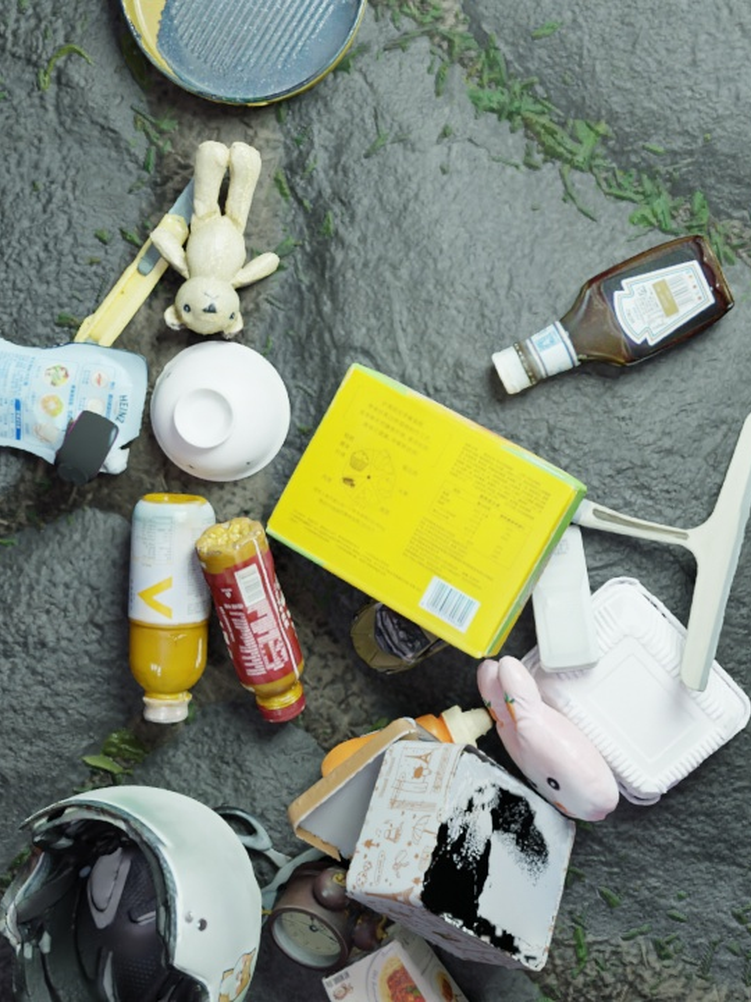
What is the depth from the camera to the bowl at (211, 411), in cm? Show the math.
Edge pixels: (219, 340), (219, 482)
Physical span parallel to the image plane ≈ 11.7 cm
Span in pixels = 482 − 340 = 142 px
Focal length ≈ 1280 px
Depth = focal length × physical span / span in pixels = 1280 × 11.7 / 142 = 105.5 cm
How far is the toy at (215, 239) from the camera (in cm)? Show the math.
Edge pixels: (200, 144), (231, 337)
Physical span parallel to the image plane ≈ 15.8 cm
Span in pixels = √((231 − 200)² + (337 − 144)²) = 195 px
Depth = focal length × physical span / span in pixels = 1280 × 15.8 / 195 = 103.7 cm
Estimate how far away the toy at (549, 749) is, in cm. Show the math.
Edge pixels: (477, 667), (607, 816)
Physical span parallel to the image plane ≈ 16.3 cm
Span in pixels = √((607 − 477)² + (816 − 667)²) = 198 px
Depth = focal length × physical span / span in pixels = 1280 × 16.3 / 198 = 105.4 cm
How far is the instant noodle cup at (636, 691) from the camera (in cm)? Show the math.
Edge pixels: (594, 591), (723, 746)
Physical span parallel to the image plane ≈ 16.9 cm
Span in pixels = √((723 − 594)² + (746 − 591)²) = 202 px
Depth = focal length × physical span / span in pixels = 1280 × 16.9 / 202 = 107.1 cm
